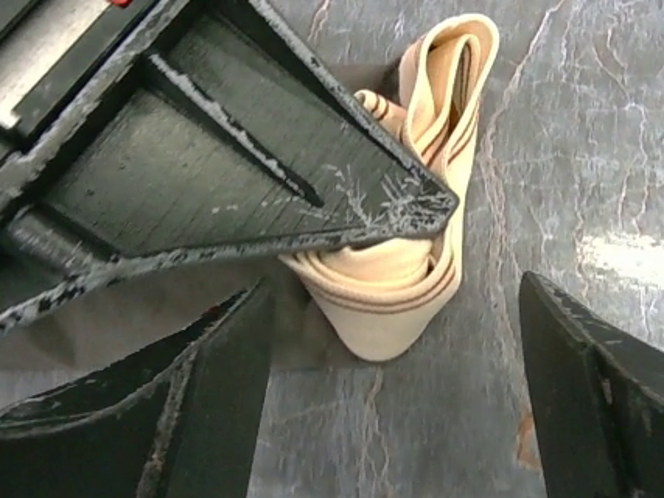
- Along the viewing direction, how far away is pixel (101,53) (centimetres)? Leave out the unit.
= 11.1
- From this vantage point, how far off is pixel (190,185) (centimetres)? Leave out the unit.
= 12.9
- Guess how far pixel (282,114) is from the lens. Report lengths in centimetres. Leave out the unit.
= 13.6
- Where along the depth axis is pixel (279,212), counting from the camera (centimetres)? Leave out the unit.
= 13.5
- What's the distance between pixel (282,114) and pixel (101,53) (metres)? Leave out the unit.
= 0.039
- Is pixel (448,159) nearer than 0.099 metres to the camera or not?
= No.
